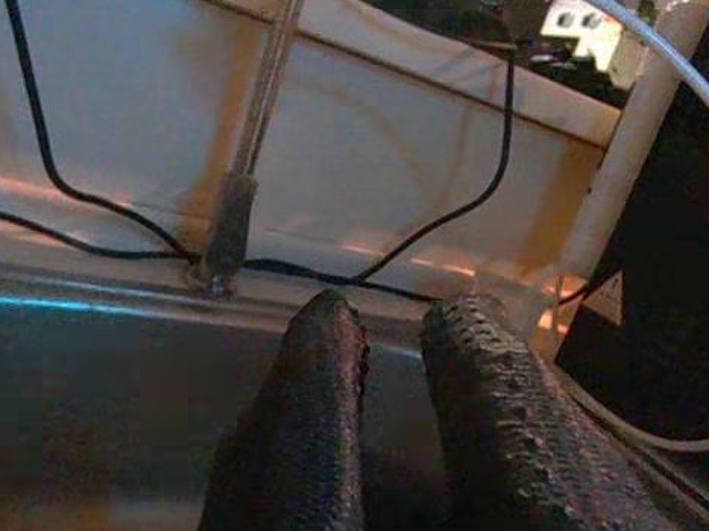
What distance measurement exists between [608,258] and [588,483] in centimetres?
49.3

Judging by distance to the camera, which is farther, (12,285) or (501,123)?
(501,123)

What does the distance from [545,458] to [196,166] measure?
1.446 feet

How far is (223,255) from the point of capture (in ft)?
1.401

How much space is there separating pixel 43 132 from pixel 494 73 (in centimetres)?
36.1

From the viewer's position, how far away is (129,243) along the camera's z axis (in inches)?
17.62

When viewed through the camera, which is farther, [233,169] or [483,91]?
[483,91]

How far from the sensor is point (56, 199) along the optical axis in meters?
0.421

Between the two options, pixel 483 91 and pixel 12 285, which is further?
pixel 483 91

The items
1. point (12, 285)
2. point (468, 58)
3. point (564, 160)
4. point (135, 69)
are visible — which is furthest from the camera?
point (564, 160)

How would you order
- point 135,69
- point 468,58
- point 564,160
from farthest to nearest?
point 564,160 > point 468,58 > point 135,69

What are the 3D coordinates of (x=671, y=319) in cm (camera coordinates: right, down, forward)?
(23.7, 4.1, 45.9)

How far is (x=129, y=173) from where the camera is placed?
17.61 inches

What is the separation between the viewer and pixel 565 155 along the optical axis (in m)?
0.606

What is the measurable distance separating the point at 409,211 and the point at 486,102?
0.389 feet

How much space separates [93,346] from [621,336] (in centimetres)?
39.8

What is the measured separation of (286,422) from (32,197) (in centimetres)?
41.3

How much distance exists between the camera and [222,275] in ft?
1.455

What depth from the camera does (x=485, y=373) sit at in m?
0.074

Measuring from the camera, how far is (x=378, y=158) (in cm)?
53.6

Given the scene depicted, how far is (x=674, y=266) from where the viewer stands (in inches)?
18.31

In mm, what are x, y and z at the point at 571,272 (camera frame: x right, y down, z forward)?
(190, 7, 540)

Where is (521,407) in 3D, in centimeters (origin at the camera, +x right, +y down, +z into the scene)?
(1.9, 1.6, 6.8)
